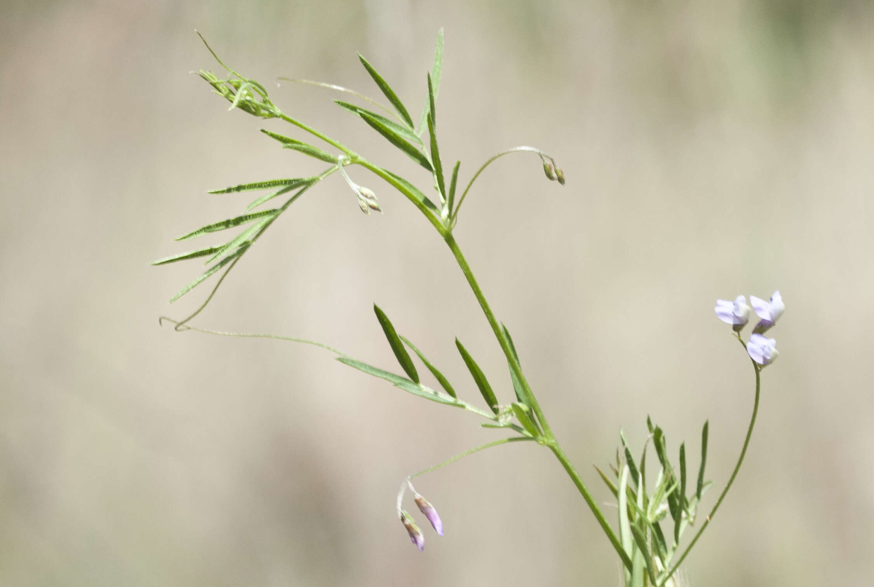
Q1. camera to the flower cluster @ <764, 325> distance pls
Use mm. Number only.
A1. 95

Q2. Need depth of the pointed leaflet tip @ <478, 377> from the camera. Use mm. Number only.
A2. 101

Q3. Not the pixel distance, the real one: how far is the slender plant stem @ <533, 400> from the pointed leaflet tip @ <478, 377>, in mm? Number only.
A3. 10

Q4. How far from the camera would you say the slender plant stem @ <533, 400> is, in mm? Number only.
A4. 97

